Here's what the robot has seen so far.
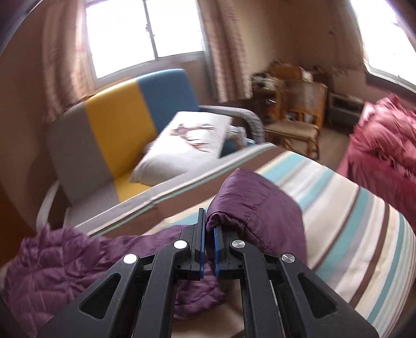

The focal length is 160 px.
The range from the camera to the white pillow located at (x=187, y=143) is 0.642 metres.
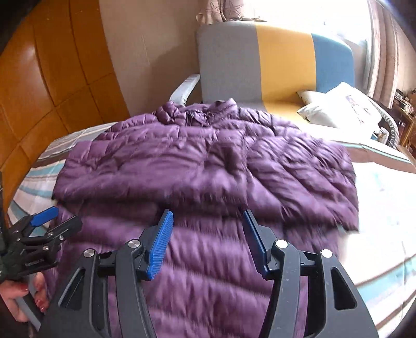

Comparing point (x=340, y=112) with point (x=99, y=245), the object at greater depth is point (x=340, y=112).
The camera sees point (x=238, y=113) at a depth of 0.301 metres.
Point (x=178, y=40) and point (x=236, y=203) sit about 1.389 metres from each other.
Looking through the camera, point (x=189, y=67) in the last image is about 1.129 metres away.
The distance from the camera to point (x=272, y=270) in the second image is 0.062 metres.
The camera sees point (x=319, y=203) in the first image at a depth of 0.227 metres.
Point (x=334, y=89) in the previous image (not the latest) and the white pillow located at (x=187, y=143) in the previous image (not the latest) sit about 2.379 metres from each other.
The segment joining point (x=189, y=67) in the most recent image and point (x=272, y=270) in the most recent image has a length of 1.426 metres.
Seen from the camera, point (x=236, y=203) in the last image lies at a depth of 0.161 metres.
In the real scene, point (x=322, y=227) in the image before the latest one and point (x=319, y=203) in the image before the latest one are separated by 0.054 metres, point to point.
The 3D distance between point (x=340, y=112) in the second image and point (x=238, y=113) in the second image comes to 0.523 metres.
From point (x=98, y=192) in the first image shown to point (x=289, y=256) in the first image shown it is 0.985 metres.
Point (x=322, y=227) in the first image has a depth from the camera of 0.187 metres.
